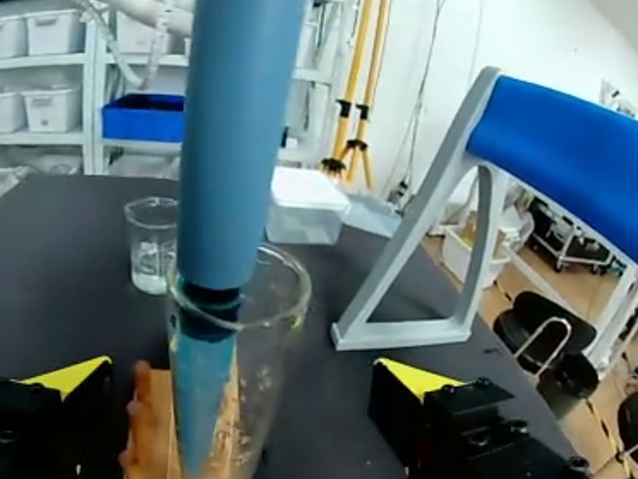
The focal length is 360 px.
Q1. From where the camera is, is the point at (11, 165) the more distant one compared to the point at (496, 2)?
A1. No

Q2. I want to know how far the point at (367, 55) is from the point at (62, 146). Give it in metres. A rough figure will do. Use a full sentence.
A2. From the point at (367, 55) to the point at (62, 146) it is 1.9 metres.

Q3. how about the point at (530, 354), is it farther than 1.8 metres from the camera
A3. No

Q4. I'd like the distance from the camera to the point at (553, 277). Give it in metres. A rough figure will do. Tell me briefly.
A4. The scene depth at the point at (553, 277) is 2.5 metres.

